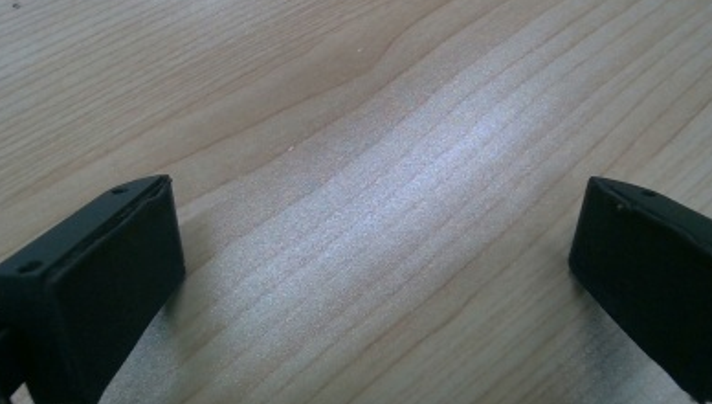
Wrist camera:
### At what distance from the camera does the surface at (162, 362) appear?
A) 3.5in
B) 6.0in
A

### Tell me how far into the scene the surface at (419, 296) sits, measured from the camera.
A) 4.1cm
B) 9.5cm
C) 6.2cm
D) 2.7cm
B

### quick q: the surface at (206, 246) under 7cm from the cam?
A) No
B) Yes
A

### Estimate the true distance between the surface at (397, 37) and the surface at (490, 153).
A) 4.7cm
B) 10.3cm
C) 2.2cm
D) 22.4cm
A

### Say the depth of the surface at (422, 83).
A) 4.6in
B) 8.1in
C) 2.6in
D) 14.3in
A

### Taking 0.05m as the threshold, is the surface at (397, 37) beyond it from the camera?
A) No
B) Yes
B

